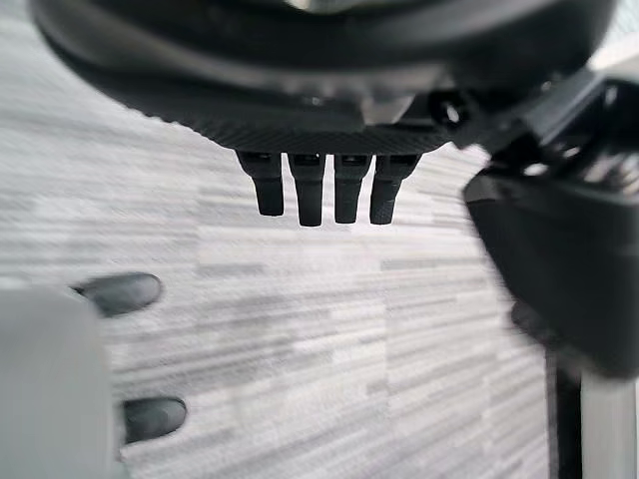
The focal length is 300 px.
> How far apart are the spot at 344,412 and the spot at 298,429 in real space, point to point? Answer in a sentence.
It comes to 14 cm.
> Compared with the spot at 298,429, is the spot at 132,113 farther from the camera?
No.
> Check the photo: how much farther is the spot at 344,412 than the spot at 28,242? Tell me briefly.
Roughly 32 cm farther from the camera.
